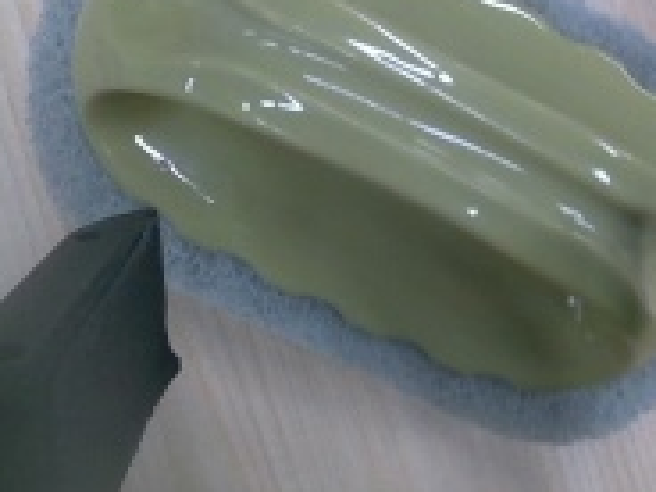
Where along the depth axis is point (376,454), counting from the camera?
=> 6.5 inches
Given the green scrubber at (386,133) and point (611,1), return the one closer to the camera.
=> the green scrubber at (386,133)
Camera-to-point (269,418) range?
=> 6.4 inches
Point (244,90) vs point (76,172): is the first one nearer the camera? Reply YES or NO.
=> YES
What distance is there between the green scrubber at (386,133) and point (269,418)?
=> 2.9 inches
Could you estimate how far point (422,133) is from the camera?
=> 4.7 inches
Could you tell me how far apart point (76,172) and point (244,90) really are?
=> 1.6 inches
